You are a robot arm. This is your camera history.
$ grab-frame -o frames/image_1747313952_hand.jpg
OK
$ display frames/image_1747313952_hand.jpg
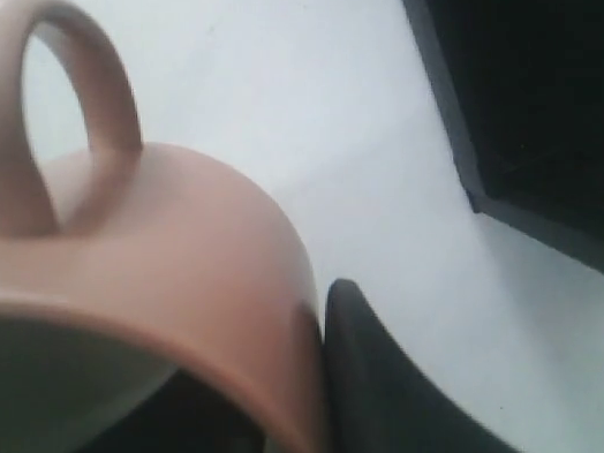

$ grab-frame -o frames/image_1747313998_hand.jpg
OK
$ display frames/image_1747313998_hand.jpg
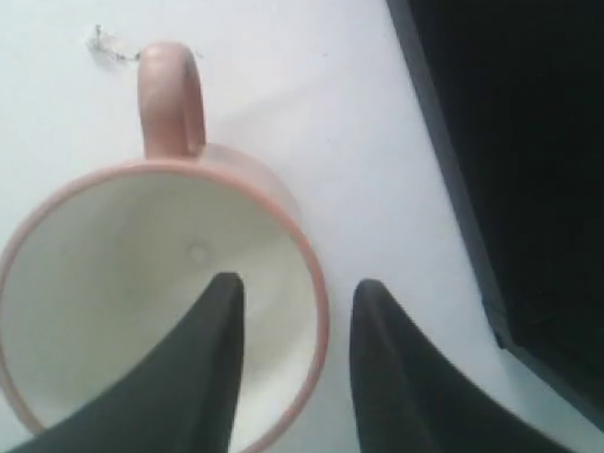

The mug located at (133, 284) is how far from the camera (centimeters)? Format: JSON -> {"estimate_cm": 20.5}
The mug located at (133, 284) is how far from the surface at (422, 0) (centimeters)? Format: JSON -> {"estimate_cm": 14.6}
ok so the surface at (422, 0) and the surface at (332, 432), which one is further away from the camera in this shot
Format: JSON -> {"estimate": "surface at (332, 432)"}
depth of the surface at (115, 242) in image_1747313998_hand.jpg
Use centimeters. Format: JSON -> {"estimate_cm": 19.8}
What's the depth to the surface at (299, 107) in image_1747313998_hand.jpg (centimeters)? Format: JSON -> {"estimate_cm": 22.0}
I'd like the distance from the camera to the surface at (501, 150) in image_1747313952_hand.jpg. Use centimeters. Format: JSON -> {"estimate_cm": 19.7}
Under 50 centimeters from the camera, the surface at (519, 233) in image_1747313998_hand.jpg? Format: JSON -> {"estimate": true}
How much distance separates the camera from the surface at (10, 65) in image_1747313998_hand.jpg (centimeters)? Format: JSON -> {"estimate_cm": 21.2}
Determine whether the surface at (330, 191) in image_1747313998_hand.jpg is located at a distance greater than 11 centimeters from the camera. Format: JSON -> {"estimate": true}
